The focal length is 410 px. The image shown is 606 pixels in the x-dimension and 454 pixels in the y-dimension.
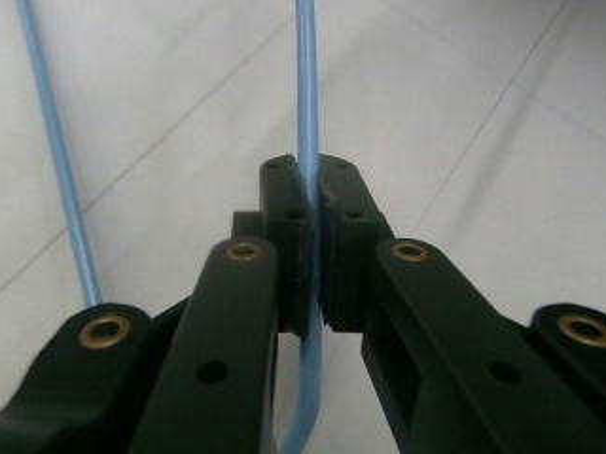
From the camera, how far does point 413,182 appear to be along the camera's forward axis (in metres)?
0.16

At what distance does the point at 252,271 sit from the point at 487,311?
0.04 m

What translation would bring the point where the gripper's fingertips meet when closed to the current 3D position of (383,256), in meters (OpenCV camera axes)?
(0.017, 0.010, -0.030)

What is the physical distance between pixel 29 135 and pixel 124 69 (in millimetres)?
42

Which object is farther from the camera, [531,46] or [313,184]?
[531,46]

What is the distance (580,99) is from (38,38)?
0.23m

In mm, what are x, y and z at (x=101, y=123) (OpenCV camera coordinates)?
(-73, -37, 143)

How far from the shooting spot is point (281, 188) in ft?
0.33

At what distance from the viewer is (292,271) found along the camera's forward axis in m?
0.09

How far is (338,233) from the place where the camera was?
0.277ft

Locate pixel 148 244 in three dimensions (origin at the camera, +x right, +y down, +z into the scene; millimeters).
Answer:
(-50, 6, 131)

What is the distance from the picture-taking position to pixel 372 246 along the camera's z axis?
0.09 meters

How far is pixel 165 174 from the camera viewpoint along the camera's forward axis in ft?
0.46

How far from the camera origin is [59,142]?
137 mm

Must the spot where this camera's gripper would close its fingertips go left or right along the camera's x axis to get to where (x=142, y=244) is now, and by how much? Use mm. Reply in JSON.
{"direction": "left", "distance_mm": 50}

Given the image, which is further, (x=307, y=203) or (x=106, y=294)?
(x=106, y=294)

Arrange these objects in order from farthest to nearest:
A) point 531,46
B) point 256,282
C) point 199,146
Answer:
1. point 531,46
2. point 199,146
3. point 256,282

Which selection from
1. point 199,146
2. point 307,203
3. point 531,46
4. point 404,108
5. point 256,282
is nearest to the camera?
point 256,282

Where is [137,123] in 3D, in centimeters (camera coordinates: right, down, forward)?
(-6.0, -3.8, 14.6)

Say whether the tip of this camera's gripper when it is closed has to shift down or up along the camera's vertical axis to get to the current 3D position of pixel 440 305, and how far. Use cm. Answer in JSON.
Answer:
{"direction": "down", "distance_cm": 1.7}

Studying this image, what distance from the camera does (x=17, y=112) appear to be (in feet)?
0.46

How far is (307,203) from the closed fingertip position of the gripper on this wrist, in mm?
15

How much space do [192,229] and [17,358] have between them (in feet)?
0.20

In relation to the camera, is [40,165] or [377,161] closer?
[40,165]

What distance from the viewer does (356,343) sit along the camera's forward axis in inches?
5.16

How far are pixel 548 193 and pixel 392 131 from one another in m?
0.07

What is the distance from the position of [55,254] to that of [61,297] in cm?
1.4
